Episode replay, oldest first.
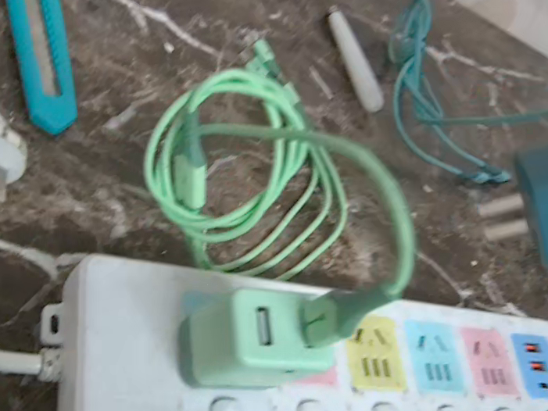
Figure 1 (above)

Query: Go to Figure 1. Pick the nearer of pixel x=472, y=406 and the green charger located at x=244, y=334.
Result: the green charger located at x=244, y=334
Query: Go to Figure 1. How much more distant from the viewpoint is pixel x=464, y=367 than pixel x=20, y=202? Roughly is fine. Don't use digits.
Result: eight centimetres
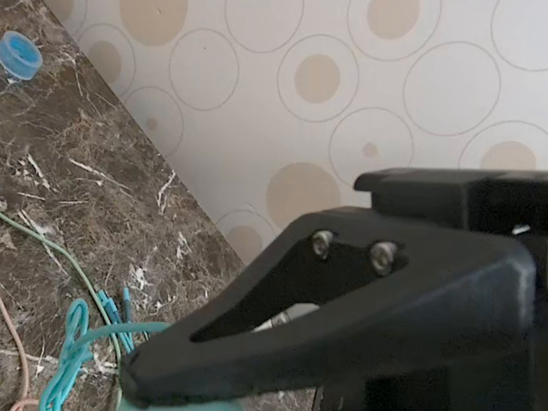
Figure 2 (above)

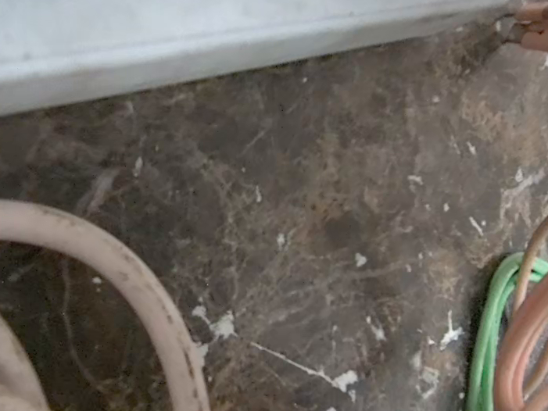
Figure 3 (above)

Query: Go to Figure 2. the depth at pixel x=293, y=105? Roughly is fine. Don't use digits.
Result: seventy-four centimetres
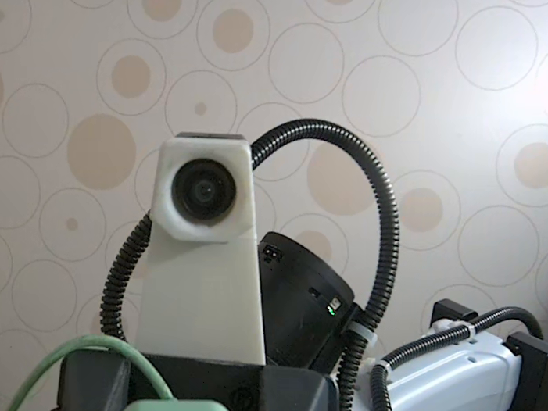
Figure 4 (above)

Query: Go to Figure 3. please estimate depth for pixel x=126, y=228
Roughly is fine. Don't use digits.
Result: eleven centimetres
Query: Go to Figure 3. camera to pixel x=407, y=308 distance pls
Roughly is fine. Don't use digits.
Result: eighteen centimetres
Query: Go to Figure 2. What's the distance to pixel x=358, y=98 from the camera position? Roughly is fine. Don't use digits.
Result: seventy-two centimetres
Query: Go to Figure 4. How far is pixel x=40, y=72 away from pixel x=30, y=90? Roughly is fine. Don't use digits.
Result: three centimetres
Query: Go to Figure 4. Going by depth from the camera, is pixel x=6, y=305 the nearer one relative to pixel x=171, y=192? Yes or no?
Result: no
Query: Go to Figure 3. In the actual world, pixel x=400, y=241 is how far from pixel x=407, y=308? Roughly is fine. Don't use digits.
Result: two centimetres
